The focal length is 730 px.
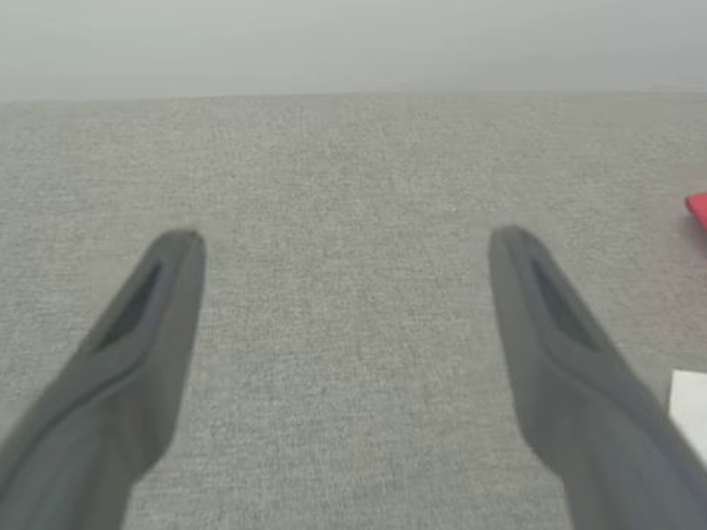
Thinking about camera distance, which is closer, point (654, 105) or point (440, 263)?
point (440, 263)

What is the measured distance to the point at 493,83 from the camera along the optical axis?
2.135 ft

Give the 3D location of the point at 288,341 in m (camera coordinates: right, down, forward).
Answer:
(-0.023, 0.027, 0.267)

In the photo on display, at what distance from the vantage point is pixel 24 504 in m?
0.068

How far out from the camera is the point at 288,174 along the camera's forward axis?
13.93 inches

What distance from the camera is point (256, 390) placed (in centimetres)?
24.9

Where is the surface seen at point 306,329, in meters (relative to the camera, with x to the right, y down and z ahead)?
(-0.017, 0.024, 0.271)

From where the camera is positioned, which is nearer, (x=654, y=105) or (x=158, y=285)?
(x=158, y=285)

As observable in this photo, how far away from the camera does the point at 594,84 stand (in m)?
0.665

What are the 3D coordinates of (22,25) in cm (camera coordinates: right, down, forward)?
(-26.5, -19.2, 56.8)

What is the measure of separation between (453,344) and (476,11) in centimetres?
42.5

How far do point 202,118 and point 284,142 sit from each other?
5.4 cm

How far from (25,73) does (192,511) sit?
495 millimetres

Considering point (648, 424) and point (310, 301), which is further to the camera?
point (310, 301)

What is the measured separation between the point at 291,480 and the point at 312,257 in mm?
103

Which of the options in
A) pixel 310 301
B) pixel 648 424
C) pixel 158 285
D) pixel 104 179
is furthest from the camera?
pixel 104 179

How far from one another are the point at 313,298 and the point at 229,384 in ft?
0.165

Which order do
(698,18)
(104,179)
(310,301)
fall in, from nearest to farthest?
(310,301) < (104,179) < (698,18)

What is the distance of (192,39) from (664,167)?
1.293 feet

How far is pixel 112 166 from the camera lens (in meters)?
0.357

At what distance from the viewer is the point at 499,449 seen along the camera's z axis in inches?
9.31

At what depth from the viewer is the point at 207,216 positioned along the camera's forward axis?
324mm

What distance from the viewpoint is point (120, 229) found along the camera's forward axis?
12.34 inches
